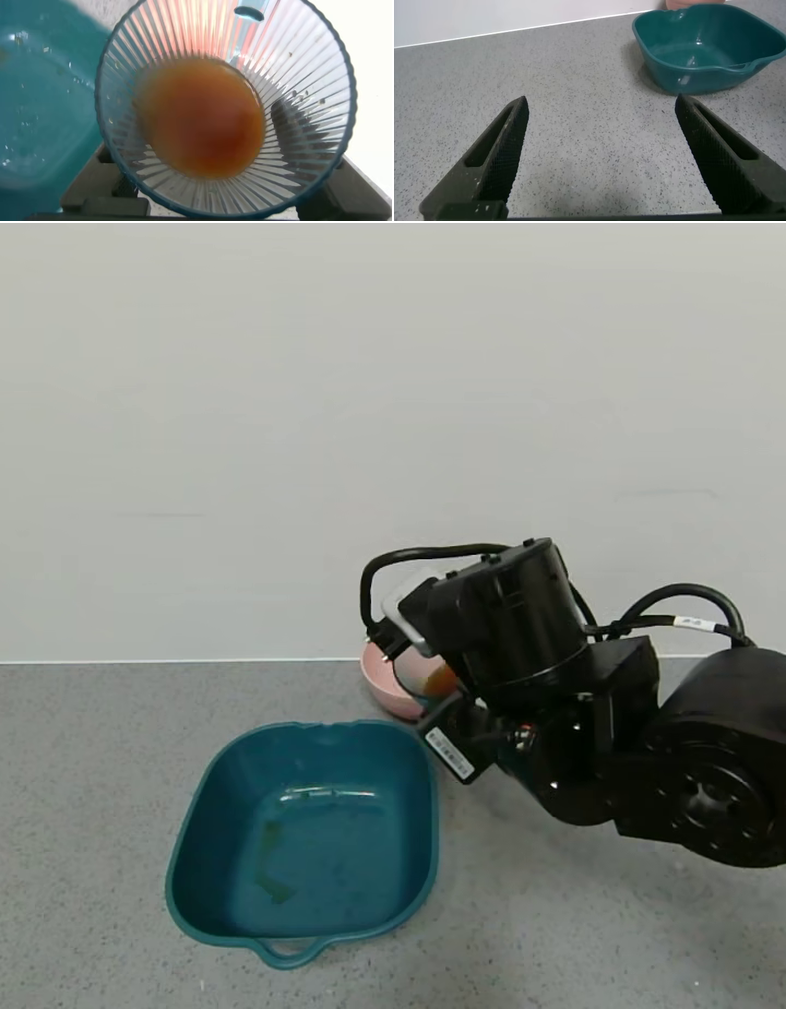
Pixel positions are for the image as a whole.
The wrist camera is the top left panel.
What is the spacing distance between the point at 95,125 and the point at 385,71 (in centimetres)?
56.8

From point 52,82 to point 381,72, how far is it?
60.4 cm

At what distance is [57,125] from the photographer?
230 mm

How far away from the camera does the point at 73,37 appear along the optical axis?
0.790ft

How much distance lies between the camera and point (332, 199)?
2.69 inches

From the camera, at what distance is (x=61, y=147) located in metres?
0.226

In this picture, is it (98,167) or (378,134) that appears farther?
(378,134)

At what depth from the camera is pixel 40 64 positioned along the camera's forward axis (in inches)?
9.21

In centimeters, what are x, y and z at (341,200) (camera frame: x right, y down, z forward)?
(5.0, 3.0, 6.7)

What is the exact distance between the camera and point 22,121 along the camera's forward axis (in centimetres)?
21.6

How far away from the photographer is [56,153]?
0.729ft

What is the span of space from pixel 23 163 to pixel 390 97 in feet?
2.130

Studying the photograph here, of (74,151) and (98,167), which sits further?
(74,151)

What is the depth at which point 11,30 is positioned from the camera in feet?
0.733

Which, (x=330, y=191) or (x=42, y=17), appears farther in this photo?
(x=42, y=17)

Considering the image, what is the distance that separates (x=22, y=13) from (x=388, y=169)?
73.5 centimetres

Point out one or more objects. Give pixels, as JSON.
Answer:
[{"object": "cup", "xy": [226, 105]}]

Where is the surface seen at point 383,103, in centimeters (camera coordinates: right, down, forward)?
(41.3, -2.0, 43.1)
